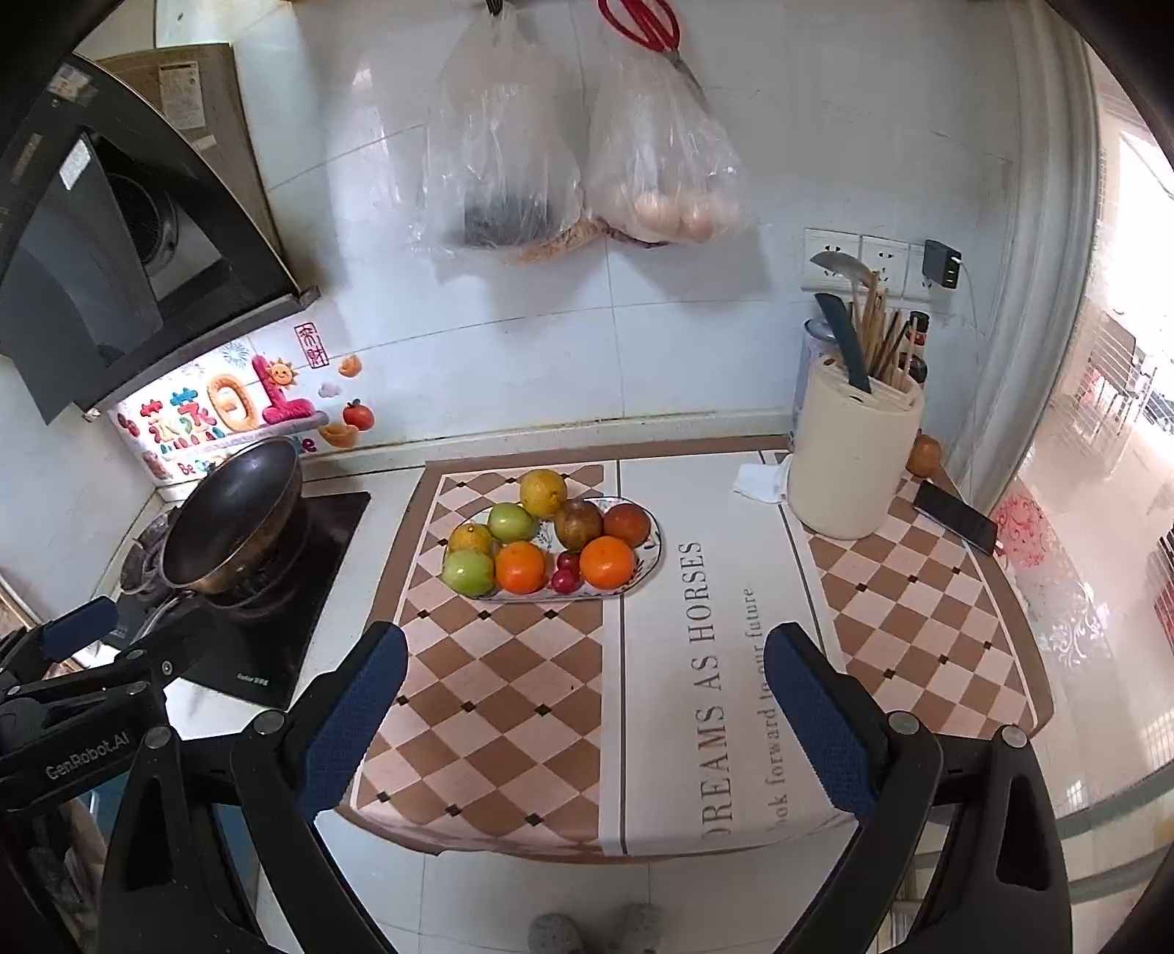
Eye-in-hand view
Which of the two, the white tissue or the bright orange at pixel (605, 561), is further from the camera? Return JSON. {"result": "white tissue"}
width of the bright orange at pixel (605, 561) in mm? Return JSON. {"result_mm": 63}
